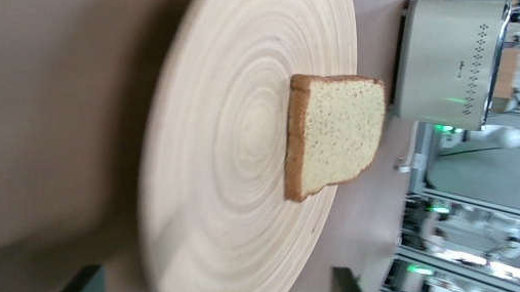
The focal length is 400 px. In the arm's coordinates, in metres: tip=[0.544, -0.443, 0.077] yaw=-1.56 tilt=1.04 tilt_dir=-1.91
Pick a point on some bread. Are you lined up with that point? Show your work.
Bread: pixel (335, 111)
Going straight down, the gripper lands at: (140, 240)
Offset right in the picture ≈ 0.206 m
Offset up in the picture ≈ 0.003 m
Picture right, in the arm's axes = (cos(yaw), sin(yaw)) = (cos(-1.56), sin(-1.56)) = (0.011, -1.000)
Picture up, in the arm's axes = (-sin(yaw), cos(yaw)) = (1.000, 0.011)
Move = offset right × picture right + offset up × picture up = 0.206 × (0.011, -1.000) + 0.003 × (1.000, 0.011) = (0.005, -0.206) m
Goal = tip + move = (0.544, -0.443) + (0.005, -0.206) = (0.549, -0.649) m
Length of the move = √(0.005² + (-0.206)²) = 0.206 m
Lined up (within 0.02 m)? 0.206 ≥ 0.02, so no
